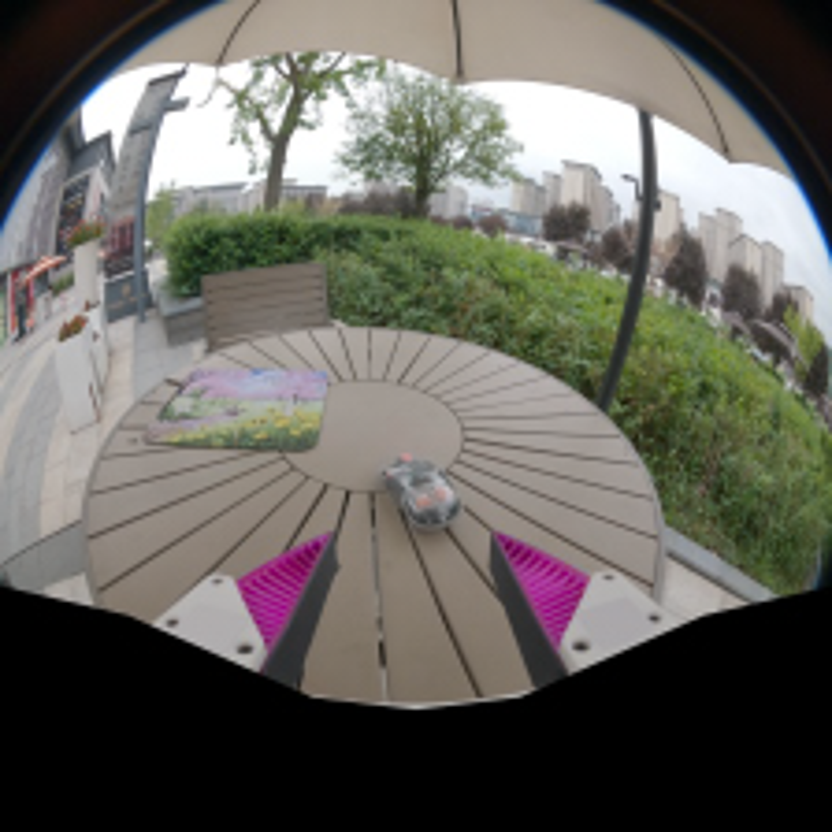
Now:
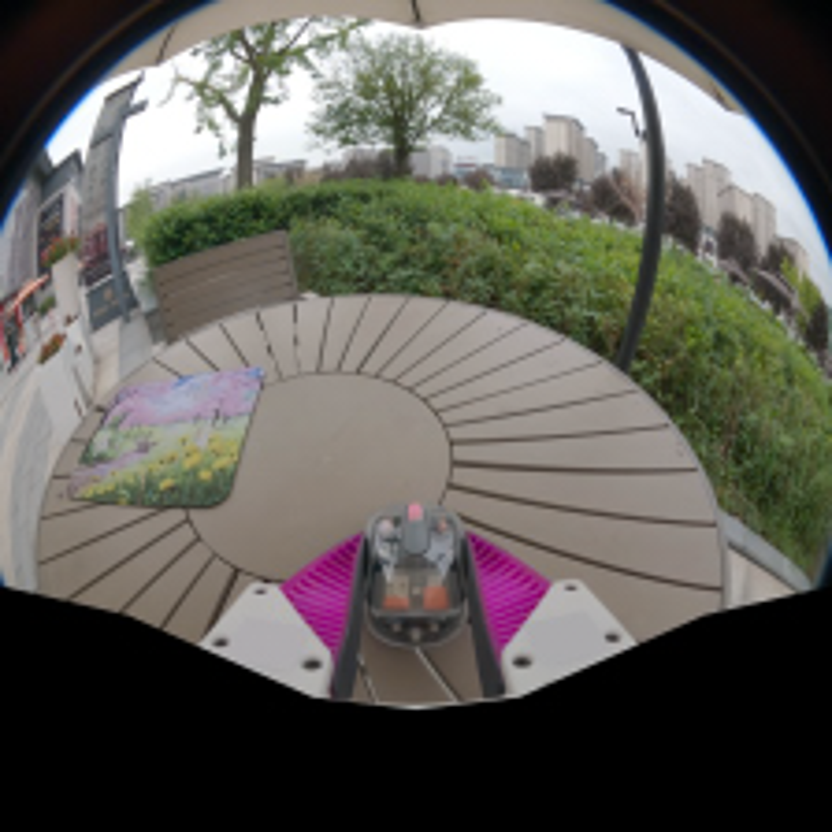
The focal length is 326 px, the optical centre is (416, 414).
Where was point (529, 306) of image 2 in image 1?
[528, 352]
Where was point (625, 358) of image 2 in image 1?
[605, 398]
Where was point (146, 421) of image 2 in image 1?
[230, 395]
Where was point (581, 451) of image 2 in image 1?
[549, 442]
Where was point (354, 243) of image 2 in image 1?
[373, 280]
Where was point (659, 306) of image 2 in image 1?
[646, 358]
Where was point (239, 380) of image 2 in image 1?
[309, 377]
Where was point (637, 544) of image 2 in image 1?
[584, 496]
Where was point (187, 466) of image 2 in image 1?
[278, 426]
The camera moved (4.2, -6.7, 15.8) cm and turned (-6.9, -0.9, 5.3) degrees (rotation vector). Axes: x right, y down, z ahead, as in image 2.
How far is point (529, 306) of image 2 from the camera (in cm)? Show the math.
In image 1: (528, 352)
Lens distortion: too large to triangulate
Estimated depth ≈ 163.0 cm
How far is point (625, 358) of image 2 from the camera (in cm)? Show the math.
In image 1: (605, 398)
Lens distortion: too large to triangulate
Estimated depth ≈ 76.5 cm
